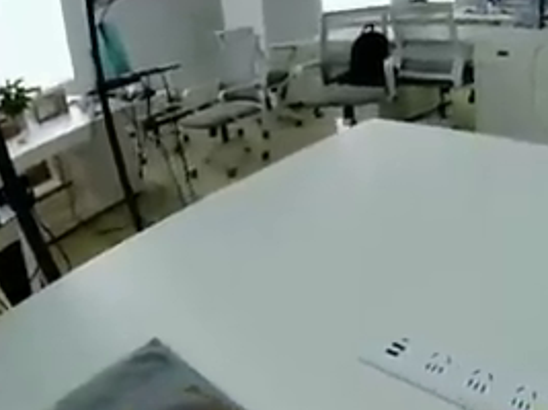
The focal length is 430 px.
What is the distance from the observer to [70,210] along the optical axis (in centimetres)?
301.4

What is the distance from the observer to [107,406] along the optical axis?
14.75 inches

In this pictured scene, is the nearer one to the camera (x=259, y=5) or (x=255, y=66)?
(x=255, y=66)

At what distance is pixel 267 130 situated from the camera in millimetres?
3717

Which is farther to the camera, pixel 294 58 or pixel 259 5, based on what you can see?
pixel 259 5

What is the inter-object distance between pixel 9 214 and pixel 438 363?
683 mm

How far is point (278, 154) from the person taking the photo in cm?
309.6

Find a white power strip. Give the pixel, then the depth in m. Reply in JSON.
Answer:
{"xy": [501, 384], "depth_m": 0.303}

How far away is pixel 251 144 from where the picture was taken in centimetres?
345.9

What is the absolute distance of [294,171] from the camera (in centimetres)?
81.6

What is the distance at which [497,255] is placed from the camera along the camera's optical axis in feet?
1.513

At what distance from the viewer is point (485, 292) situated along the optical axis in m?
0.410

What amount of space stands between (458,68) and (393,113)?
2.478 feet

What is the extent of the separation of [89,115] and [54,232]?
107.7 centimetres

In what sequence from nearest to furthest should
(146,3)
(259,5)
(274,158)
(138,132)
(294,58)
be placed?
(138,132), (274,158), (294,58), (259,5), (146,3)

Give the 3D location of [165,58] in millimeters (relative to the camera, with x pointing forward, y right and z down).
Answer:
(4513, -1238, -1600)

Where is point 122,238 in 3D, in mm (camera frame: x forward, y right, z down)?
(2511, -922, 190)

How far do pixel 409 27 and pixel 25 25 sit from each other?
11.667 ft
